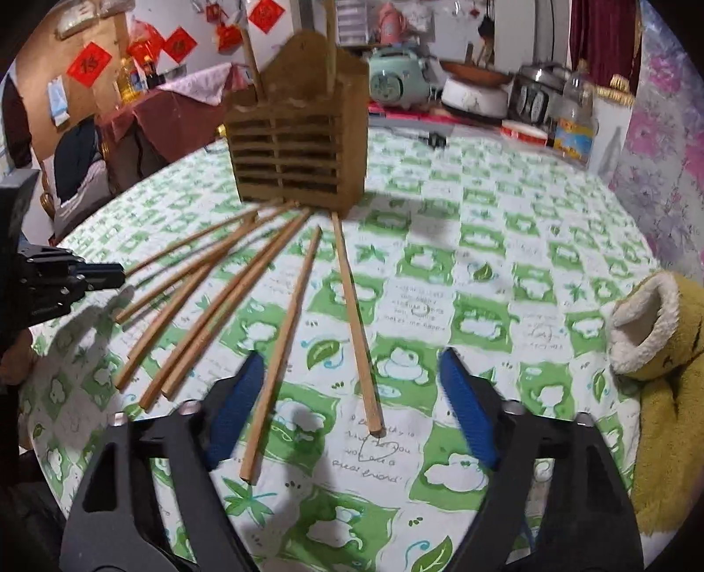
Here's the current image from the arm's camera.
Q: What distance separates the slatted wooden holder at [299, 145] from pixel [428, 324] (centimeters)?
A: Close to 19.4 cm.
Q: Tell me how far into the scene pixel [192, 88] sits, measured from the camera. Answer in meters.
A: 1.144 m.
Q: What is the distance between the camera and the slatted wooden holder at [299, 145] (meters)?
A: Looks like 0.229 m.
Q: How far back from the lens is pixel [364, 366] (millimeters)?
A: Its depth is about 145 mm.
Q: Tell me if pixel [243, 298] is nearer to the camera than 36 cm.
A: yes
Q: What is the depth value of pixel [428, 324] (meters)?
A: Somewhere near 0.166 m.
